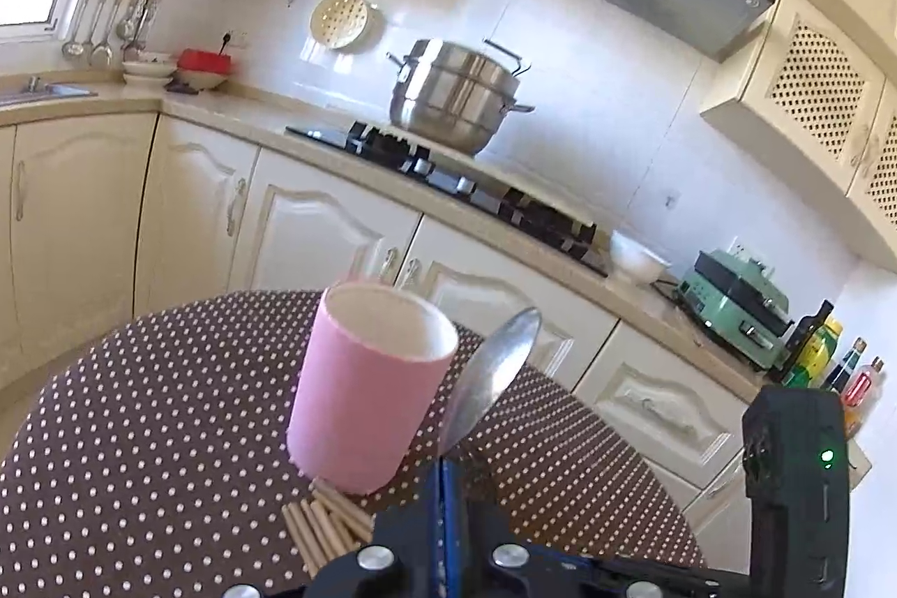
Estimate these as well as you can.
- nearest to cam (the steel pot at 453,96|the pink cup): the pink cup
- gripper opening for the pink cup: 7.5 centimetres
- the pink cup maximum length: 12.6 centimetres
